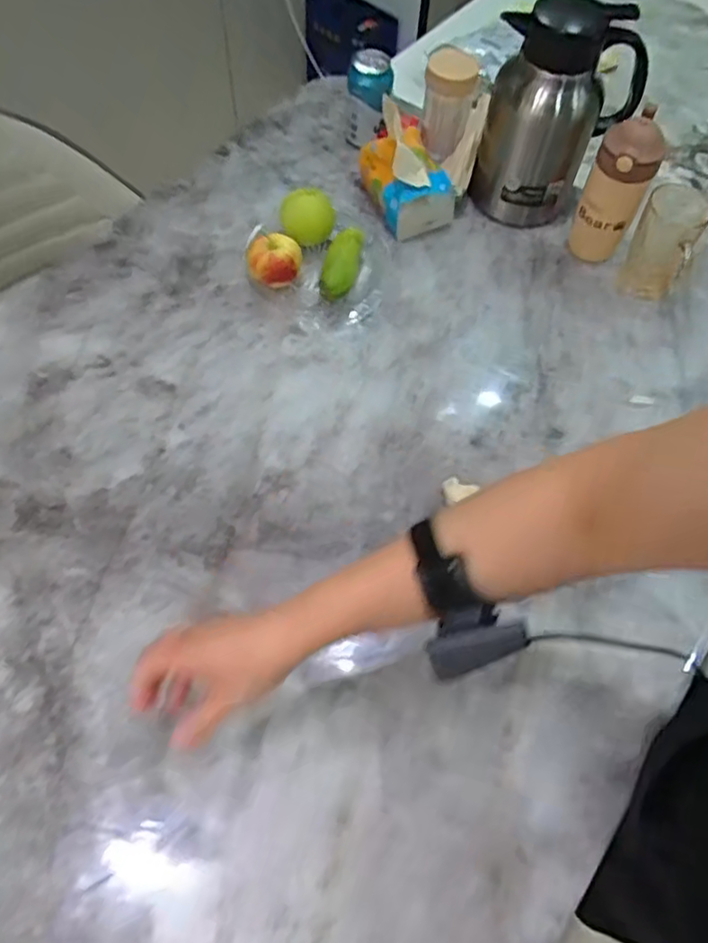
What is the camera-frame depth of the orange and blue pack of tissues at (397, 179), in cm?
90.8
